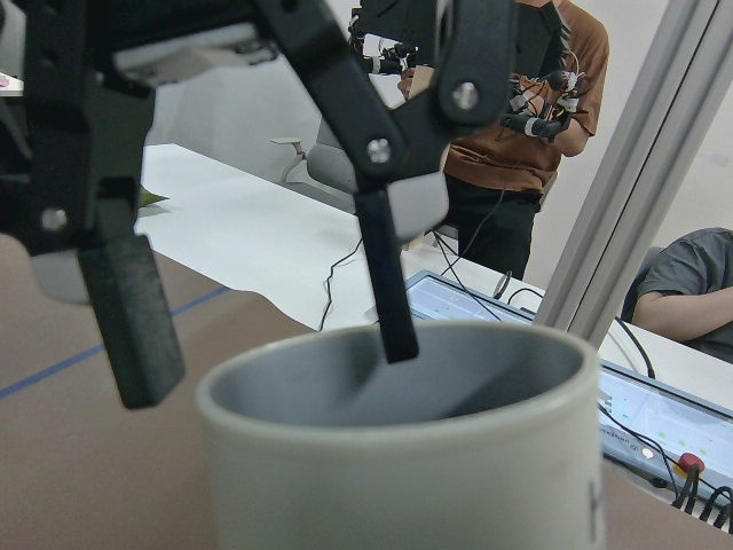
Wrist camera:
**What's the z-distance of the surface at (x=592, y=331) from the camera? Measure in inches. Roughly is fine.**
Approx. 19 inches

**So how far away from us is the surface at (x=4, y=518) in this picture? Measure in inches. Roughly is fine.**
Approx. 14 inches

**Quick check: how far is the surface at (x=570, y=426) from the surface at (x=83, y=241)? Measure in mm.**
Approx. 114 millimetres

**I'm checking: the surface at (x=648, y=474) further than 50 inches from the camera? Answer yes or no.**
No

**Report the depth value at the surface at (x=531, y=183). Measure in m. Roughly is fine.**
Approx. 1.53 metres

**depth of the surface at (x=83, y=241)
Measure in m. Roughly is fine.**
Approx. 0.13 metres

